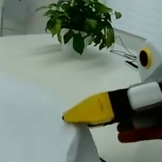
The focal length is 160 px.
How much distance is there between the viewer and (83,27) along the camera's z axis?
28.28 inches

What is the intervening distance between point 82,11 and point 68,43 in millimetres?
180

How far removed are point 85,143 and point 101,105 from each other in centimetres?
4.8

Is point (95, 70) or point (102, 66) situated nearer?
point (95, 70)

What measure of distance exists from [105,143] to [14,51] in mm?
605

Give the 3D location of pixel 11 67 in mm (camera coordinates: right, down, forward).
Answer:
(-232, -53, 489)

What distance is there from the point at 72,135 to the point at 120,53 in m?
1.153

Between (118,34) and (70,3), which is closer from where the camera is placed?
(70,3)

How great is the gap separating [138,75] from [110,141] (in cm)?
55.3

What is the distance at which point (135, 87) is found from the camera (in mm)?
147

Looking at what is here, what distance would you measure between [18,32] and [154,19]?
103.61 inches

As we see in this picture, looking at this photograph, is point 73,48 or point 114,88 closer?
point 114,88

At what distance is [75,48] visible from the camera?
0.709m

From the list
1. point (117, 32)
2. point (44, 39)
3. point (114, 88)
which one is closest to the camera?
point (114, 88)

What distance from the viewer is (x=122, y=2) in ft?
6.923

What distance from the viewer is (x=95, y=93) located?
0.436 m

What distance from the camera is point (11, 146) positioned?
0.185m

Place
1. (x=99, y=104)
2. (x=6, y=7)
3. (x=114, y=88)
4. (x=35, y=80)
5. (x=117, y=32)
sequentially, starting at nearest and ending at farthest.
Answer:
(x=99, y=104) < (x=35, y=80) < (x=114, y=88) < (x=117, y=32) < (x=6, y=7)

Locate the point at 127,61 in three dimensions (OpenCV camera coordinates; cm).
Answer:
(28.1, -12.7, 92.1)

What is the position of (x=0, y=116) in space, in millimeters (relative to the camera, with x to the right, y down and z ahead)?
(-137, 56, 234)

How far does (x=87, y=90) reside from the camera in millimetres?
437

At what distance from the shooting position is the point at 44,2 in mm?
2674

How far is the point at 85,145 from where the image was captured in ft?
0.523
